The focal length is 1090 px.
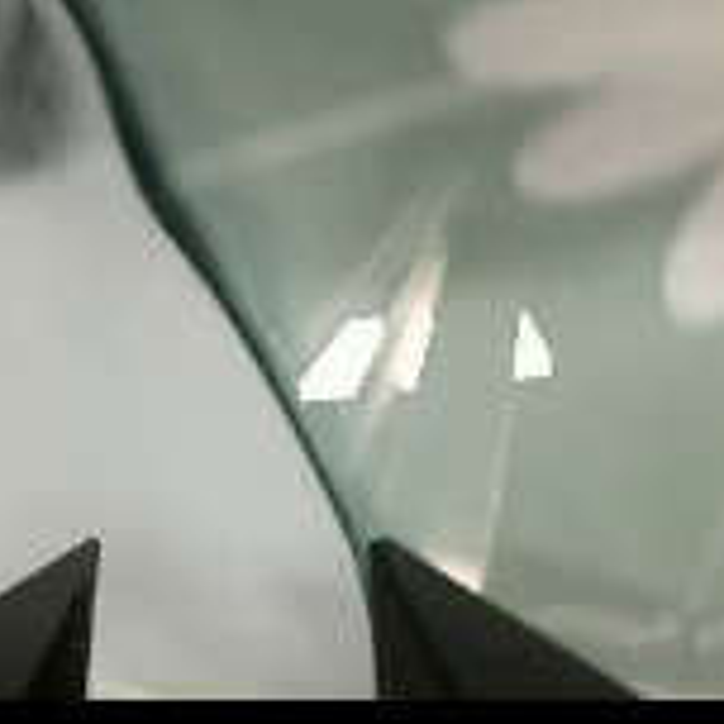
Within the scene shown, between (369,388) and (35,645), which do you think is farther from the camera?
(369,388)

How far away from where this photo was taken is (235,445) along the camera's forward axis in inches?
10.30

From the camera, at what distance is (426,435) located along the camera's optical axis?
22.9 centimetres

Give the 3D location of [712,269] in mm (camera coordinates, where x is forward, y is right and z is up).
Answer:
(175, 53, 14)

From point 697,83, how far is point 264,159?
7.5 centimetres

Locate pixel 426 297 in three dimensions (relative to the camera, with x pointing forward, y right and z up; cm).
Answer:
(20.4, 1.2, 1.2)

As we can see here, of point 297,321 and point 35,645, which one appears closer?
point 35,645

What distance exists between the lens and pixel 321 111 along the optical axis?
18.6 centimetres

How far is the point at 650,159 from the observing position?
0.548 feet

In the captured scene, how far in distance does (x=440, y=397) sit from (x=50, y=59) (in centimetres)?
10.0

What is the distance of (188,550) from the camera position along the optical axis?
30.7 centimetres

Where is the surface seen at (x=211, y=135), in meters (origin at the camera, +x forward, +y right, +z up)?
(0.199, -0.028, 0.042)

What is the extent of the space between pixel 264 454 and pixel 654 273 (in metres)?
0.111

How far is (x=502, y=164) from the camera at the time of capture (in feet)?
0.583

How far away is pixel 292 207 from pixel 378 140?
25 millimetres

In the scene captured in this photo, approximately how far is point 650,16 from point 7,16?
11.7 centimetres

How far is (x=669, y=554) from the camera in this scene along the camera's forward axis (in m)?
0.222

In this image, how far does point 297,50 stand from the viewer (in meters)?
0.180

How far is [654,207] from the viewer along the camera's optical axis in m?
0.172

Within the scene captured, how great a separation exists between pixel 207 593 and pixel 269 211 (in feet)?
0.496

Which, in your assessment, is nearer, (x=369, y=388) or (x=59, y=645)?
(x=59, y=645)
